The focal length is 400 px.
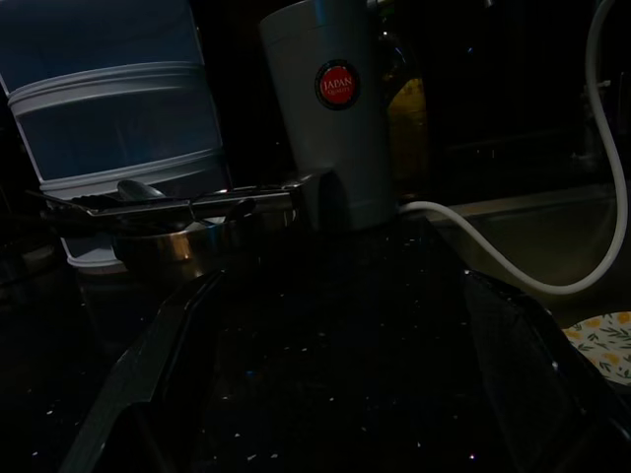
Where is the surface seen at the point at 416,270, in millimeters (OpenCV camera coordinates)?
(87, 25, 324)

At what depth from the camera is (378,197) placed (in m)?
0.420

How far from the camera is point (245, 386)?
0.218 metres

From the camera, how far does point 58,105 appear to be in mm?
396

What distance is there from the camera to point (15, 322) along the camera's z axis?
0.369 m

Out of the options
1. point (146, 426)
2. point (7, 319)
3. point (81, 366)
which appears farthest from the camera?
point (7, 319)

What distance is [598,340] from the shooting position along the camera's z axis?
17.99 inches

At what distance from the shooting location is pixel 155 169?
0.419 m

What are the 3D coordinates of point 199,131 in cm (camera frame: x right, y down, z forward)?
(-13.4, -12.9, 45.9)

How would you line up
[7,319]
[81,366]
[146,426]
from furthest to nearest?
[7,319] → [81,366] → [146,426]

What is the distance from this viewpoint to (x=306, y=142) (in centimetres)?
39.8

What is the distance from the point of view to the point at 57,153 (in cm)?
41.9

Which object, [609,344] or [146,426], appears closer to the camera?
[146,426]

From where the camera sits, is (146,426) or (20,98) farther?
(20,98)

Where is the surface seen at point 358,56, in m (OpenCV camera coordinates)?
(0.044, -0.177, 0.370)

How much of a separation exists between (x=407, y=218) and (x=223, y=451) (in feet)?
1.102

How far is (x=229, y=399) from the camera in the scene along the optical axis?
21.0 centimetres

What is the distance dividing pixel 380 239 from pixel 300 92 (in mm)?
167

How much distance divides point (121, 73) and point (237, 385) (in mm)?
341

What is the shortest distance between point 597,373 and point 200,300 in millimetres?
79

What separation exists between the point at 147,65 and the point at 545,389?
45.0 centimetres

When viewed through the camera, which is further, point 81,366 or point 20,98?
point 20,98

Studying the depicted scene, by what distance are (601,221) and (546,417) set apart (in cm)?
54.0
